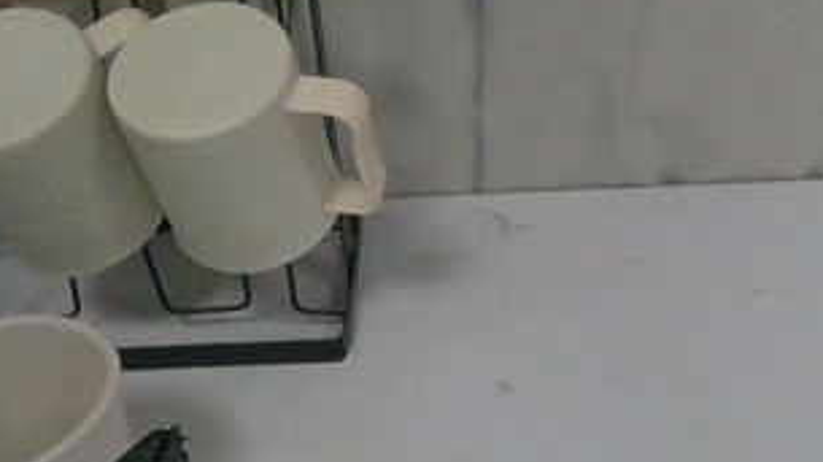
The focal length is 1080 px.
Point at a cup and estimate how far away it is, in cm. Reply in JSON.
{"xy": [219, 114], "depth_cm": 41.4}
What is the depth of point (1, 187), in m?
0.424
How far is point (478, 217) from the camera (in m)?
0.626
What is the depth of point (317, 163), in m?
0.461
